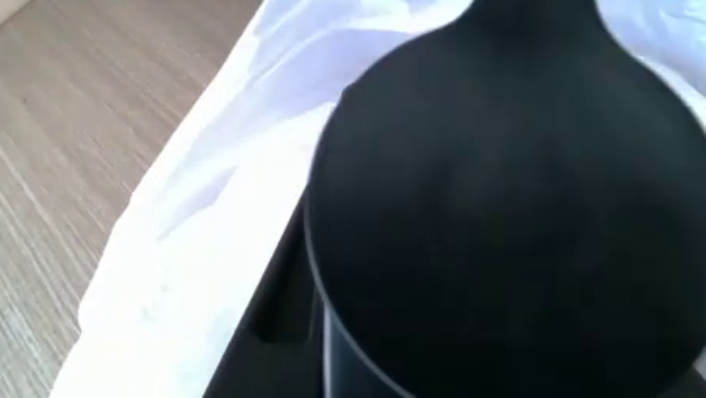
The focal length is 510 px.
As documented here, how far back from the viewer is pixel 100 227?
30.7cm

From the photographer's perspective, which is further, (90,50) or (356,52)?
(90,50)

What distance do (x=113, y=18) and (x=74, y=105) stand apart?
0.077m

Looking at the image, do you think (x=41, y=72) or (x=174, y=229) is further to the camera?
(x=41, y=72)

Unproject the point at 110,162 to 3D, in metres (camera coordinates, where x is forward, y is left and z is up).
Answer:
(0.327, 0.151, 0.023)

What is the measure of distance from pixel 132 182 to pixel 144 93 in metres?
0.067

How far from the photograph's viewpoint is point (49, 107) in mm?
361

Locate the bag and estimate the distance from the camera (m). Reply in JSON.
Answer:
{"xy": [215, 199], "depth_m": 0.223}

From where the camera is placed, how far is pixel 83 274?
29.6 cm

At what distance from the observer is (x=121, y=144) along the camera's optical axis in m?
0.331

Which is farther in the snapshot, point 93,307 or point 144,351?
point 93,307

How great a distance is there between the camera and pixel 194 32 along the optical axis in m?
0.360

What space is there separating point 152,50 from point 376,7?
0.213 meters

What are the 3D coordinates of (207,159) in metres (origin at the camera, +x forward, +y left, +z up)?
(0.218, 0.061, 0.017)

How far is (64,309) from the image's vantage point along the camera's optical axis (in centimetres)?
28.9

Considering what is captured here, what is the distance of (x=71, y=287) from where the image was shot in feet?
0.966

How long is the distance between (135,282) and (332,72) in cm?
12.5

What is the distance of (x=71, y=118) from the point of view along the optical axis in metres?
0.352
